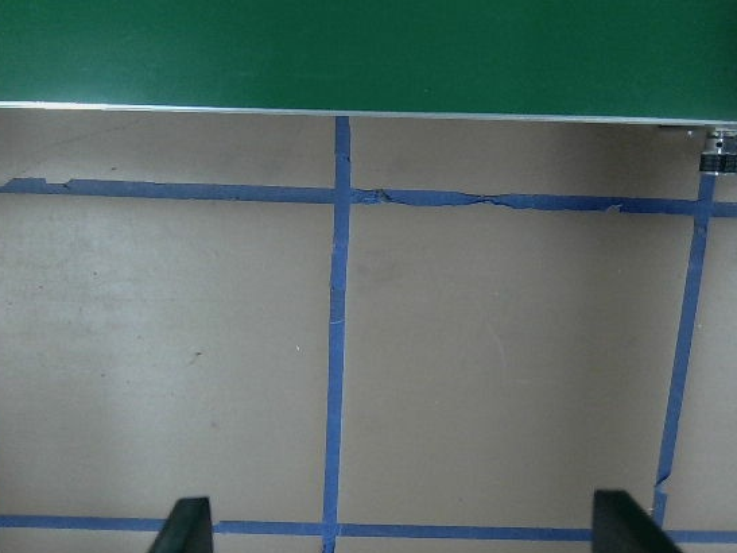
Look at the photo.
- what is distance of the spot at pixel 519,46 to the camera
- 12.7 inches or so.
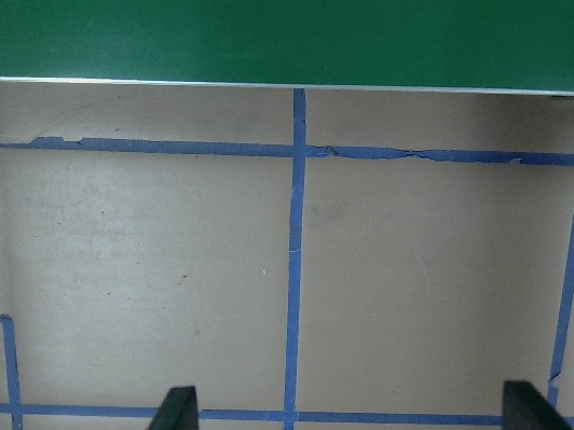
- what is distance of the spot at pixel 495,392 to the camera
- 17.7 inches or so.
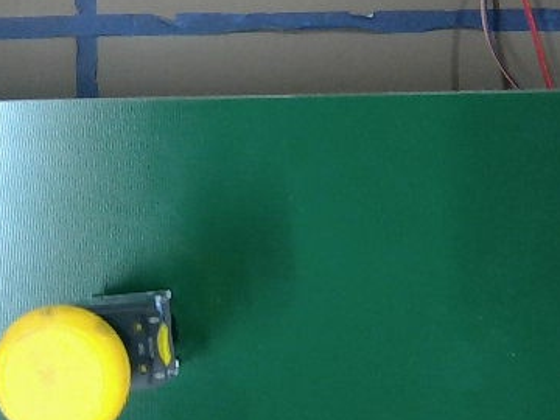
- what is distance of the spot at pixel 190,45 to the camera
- 13.2 inches or so.
